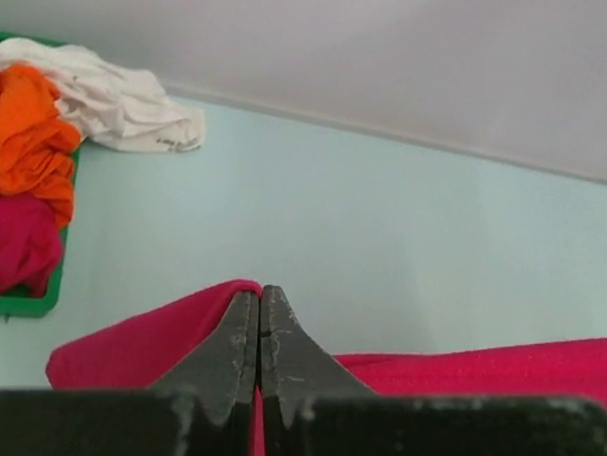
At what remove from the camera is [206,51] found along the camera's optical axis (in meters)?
0.746

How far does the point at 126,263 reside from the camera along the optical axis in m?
0.614

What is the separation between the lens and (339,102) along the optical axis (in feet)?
2.755

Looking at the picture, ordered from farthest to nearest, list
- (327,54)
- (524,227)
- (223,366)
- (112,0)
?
(524,227) > (327,54) > (112,0) > (223,366)

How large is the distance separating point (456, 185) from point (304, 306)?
35.9 centimetres

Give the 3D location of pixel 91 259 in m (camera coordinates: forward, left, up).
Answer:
(0.602, 0.242, -0.036)

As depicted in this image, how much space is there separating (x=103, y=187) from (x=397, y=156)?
17.83 inches

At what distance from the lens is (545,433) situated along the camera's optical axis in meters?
0.034

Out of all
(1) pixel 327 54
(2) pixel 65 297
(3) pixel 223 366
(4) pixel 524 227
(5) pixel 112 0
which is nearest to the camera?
(3) pixel 223 366

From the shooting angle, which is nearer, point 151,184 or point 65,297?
point 65,297

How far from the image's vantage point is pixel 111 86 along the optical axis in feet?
1.965

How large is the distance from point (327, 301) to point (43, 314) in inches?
12.94

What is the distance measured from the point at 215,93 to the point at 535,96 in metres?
0.487

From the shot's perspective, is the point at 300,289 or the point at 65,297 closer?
the point at 65,297

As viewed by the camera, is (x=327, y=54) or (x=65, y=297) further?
(x=327, y=54)

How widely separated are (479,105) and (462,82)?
6.2 centimetres

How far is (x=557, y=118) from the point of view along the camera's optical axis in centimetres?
88.6

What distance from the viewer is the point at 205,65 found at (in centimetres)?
76.4

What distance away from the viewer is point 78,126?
1.887 feet

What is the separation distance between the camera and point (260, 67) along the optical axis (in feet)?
2.533

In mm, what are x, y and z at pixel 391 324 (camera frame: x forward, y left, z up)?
(694, -111, -122)

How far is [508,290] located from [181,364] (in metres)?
0.771

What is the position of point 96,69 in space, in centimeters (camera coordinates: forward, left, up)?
(61.2, 24.1, 18.4)
